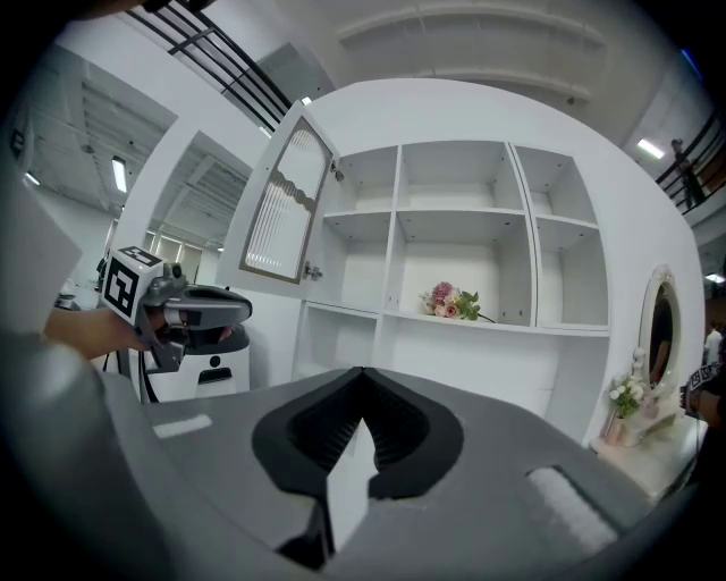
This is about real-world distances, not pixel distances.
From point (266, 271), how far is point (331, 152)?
555 millimetres

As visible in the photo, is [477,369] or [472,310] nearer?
[472,310]

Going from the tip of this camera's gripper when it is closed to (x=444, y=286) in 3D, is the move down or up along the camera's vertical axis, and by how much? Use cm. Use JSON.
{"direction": "up", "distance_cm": 5.1}

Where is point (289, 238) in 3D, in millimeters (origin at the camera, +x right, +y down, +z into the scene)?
(-223, -143, 490)

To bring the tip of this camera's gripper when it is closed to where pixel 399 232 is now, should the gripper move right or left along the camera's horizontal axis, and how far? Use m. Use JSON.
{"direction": "right", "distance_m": 0.134}

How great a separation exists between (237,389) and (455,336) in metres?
1.034

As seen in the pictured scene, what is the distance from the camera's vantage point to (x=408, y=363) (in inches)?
25.21

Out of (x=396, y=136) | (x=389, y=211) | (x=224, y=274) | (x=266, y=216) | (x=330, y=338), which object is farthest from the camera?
(x=396, y=136)

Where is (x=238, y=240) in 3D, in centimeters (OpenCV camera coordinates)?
(-29.4, -10.9, 34.8)

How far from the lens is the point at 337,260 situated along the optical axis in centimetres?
74.1

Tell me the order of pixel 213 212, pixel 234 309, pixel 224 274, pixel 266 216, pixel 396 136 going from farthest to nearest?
pixel 213 212, pixel 396 136, pixel 266 216, pixel 224 274, pixel 234 309

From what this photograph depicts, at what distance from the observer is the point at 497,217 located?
0.410 meters

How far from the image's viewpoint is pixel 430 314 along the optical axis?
1.662 ft

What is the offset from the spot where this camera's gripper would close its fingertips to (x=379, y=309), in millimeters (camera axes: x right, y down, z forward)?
(52, 11, 362)

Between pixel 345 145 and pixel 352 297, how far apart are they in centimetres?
103.1

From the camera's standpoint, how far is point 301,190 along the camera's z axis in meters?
0.499

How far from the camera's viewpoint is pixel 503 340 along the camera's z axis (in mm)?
514

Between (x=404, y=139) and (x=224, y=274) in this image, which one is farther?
(x=404, y=139)

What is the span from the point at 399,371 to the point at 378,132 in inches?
53.84

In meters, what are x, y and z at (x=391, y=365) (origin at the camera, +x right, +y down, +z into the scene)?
(0.119, 0.330, 0.663)

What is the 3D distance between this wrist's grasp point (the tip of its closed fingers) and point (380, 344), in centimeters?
38.7

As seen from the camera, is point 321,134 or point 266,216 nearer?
point 266,216

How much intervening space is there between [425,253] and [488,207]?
1.161 feet

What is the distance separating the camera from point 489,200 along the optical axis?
0.604m

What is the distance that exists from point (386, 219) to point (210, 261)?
538.1 cm

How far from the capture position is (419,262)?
2.257ft

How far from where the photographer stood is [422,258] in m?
0.685
